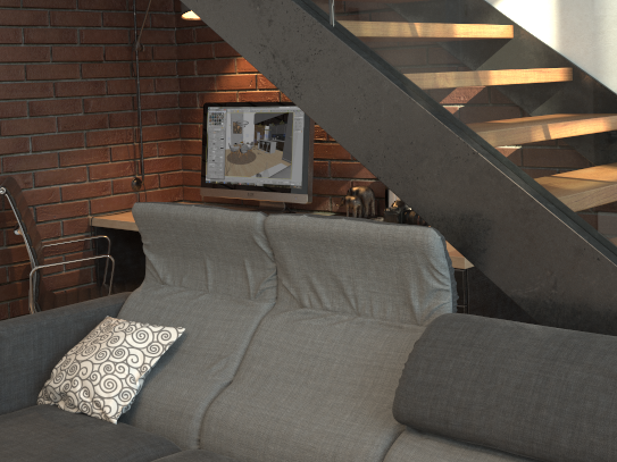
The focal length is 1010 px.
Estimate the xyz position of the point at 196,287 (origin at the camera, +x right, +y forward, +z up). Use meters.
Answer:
(-0.37, 3.37, -0.19)

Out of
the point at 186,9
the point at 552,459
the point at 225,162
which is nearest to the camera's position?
the point at 552,459

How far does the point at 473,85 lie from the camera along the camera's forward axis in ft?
8.92

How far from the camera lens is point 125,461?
2776mm

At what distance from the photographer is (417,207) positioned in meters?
2.85

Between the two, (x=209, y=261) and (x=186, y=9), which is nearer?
(x=209, y=261)

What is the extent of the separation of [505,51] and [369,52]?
0.46m

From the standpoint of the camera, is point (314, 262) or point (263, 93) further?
point (263, 93)

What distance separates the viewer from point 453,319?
2.59 m

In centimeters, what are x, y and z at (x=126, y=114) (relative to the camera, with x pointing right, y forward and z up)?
(-91, 507, 59)

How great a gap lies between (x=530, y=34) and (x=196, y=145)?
293cm

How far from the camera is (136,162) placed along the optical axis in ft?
16.9

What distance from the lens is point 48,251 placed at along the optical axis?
189 inches

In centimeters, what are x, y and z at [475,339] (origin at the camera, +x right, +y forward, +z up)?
(41, 249, -27)

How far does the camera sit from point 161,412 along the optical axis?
3050 millimetres

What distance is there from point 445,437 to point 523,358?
28 centimetres

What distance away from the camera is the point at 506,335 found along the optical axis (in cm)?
246

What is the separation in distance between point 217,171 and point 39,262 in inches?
41.2

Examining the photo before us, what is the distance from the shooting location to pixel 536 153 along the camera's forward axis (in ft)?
8.58

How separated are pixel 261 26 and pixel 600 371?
155 cm

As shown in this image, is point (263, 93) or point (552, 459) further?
point (263, 93)

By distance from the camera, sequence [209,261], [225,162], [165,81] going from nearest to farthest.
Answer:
[209,261] → [225,162] → [165,81]

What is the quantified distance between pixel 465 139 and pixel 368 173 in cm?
179
